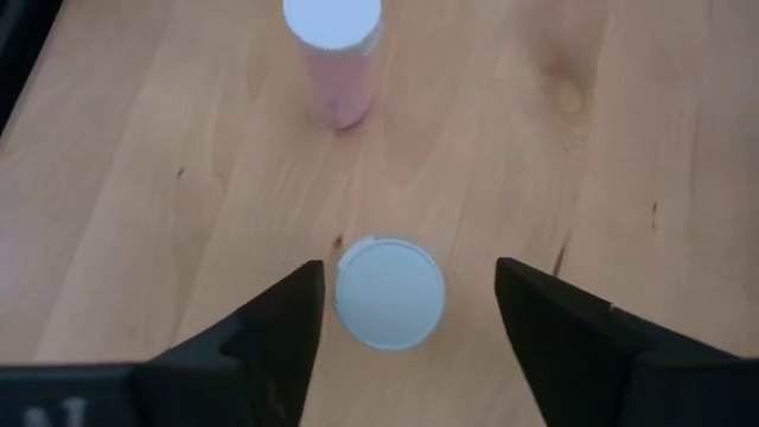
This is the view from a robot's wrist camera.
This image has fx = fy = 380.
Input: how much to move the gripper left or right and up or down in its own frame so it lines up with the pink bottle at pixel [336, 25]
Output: Shift 0.8 inches to the left and 2.6 inches up.
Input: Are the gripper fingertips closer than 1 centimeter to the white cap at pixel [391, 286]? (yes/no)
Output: no
